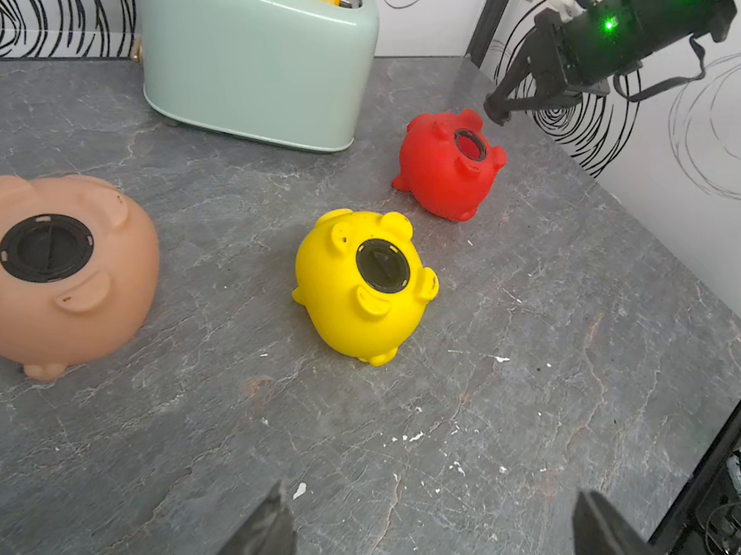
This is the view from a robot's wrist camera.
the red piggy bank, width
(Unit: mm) 111 mm
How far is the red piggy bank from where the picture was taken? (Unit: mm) 493 mm
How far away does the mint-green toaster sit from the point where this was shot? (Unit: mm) 447 mm
